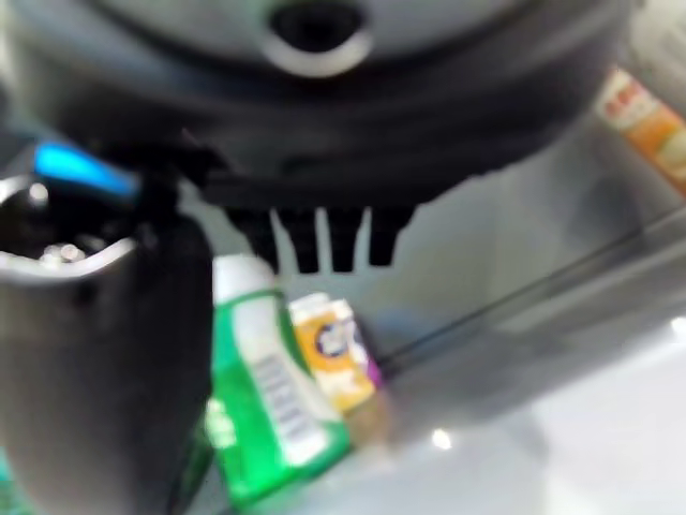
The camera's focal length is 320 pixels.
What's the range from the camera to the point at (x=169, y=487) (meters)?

0.081 meters

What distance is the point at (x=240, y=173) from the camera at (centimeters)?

6.4 centimeters

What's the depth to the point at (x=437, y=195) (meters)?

0.072 meters

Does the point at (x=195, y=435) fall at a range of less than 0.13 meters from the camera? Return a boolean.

True

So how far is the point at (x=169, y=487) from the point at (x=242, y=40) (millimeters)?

99 millimeters

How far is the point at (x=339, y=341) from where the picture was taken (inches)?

9.8 inches

